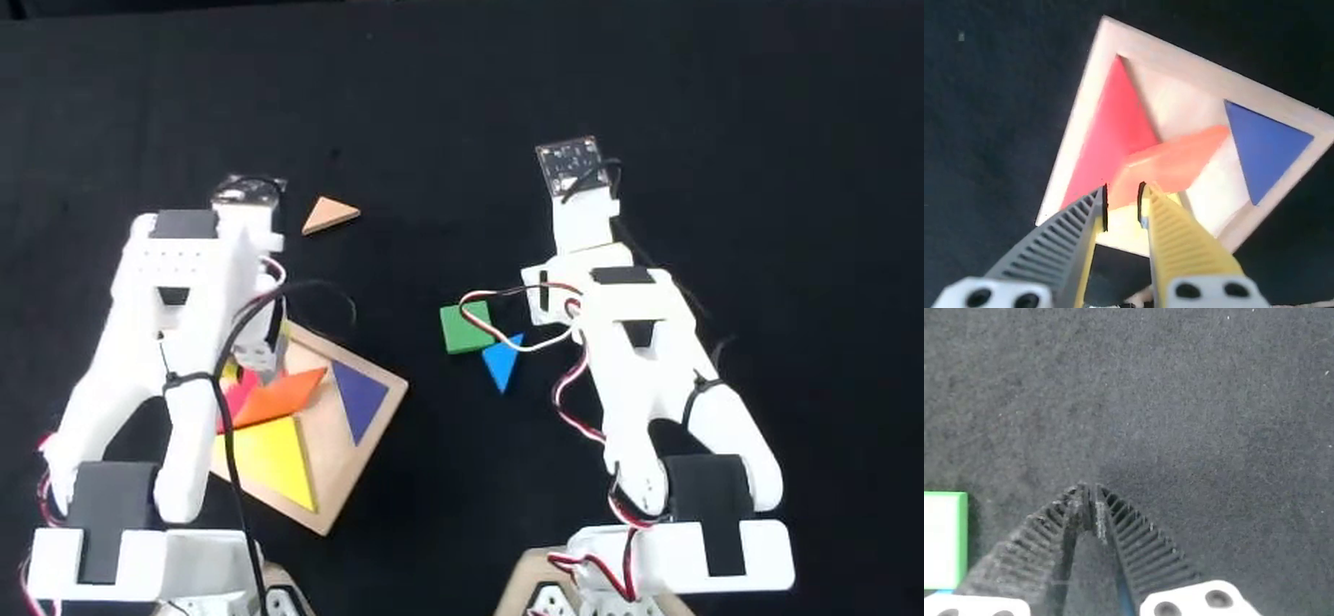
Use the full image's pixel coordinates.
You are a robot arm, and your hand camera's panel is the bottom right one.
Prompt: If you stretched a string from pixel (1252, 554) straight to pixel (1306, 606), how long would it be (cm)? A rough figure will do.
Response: Just about 3 centimetres.

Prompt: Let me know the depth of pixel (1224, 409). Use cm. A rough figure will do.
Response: Roughly 14 centimetres.

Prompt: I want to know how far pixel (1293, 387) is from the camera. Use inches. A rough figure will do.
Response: Looks like 5 inches.

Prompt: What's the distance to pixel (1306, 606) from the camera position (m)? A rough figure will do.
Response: Its depth is about 0.15 metres.

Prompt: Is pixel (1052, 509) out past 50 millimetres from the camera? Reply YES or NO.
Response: YES

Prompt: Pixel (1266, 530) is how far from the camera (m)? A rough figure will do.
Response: The camera is 0.14 metres from pixel (1266, 530).

